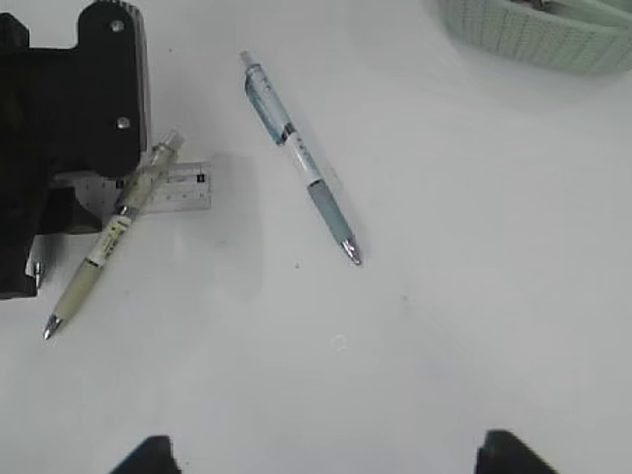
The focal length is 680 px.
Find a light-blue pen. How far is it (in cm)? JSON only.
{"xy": [259, 90], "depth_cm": 42.0}
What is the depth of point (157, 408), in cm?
41.5
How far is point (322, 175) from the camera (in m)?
0.42
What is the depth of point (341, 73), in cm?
42.3
